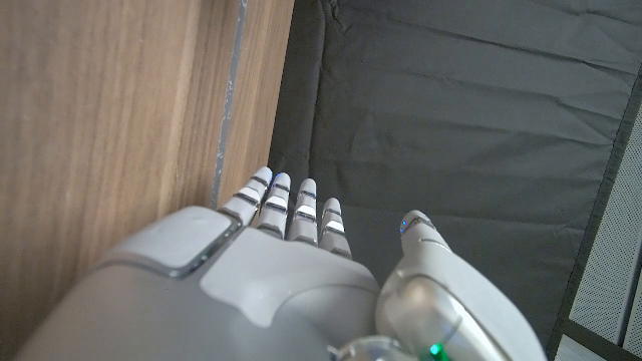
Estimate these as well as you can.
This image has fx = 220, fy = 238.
Operator: Tell me the distance from the camera to the spot at pixel (69,213). (Unit: cm)
Robot: ~9.2 cm
Operator: Compute the depth of the spot at pixel (288,173) in camera coordinates. (Unit: cm)
Robot: ~49.7 cm
Operator: Quick sanity check: the spot at pixel (558,86) more than 100 cm out from the camera?
Robot: nope
Operator: I want to know how far the spot at pixel (558,86) is from the spot at pixel (69,213). (Unit: cm)
Robot: ~81.2 cm
Operator: Say which is nearer to the lens: the spot at pixel (389,260) or the spot at pixel (116,92).
Robot: the spot at pixel (116,92)
Operator: In this photo, does the spot at pixel (477,41) lie less than 90 cm from the point the shot was taken from?
Robot: yep
Operator: distance from camera to the spot at pixel (478,248)? (Unit: cm)
Robot: ~54.7 cm
Operator: Give an estimate of the distance between the spot at pixel (477,41) and the spot at pixel (478,248). (Unit: cm)
Robot: ~44.3 cm
